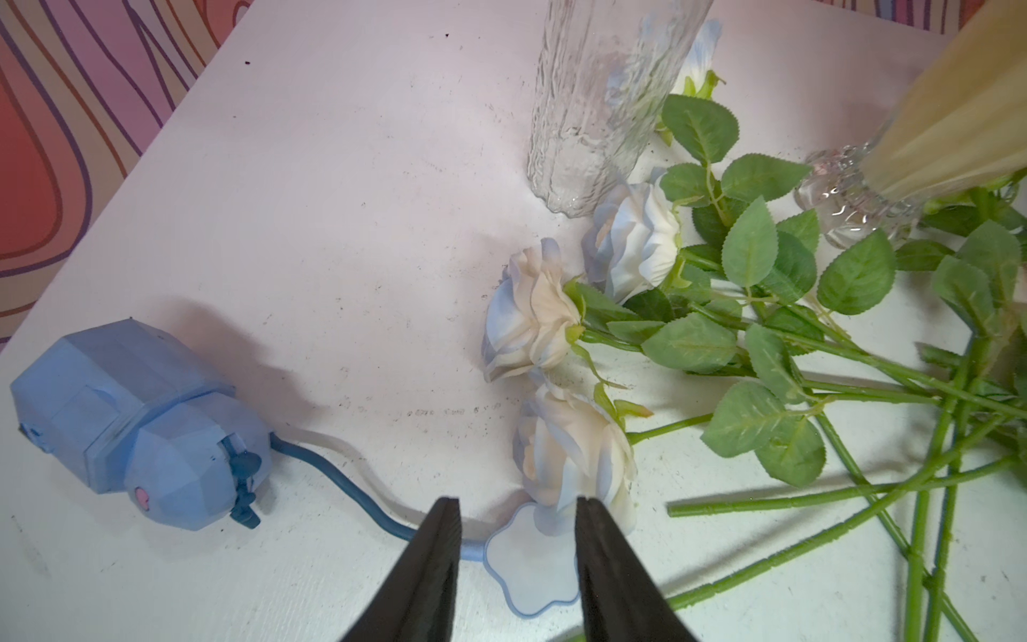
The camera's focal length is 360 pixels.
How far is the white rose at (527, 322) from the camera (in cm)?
18.0
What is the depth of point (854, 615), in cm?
19.9
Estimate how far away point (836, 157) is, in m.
0.279
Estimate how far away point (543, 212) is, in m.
0.267
